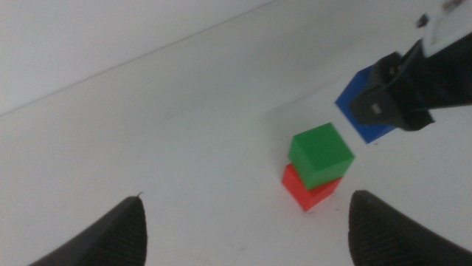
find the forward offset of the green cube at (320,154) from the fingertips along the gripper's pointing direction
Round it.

24 cm

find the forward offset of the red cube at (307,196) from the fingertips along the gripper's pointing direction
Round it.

26 cm

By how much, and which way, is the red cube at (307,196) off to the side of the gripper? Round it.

right by 8 cm

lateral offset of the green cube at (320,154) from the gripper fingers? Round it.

right by 9 cm

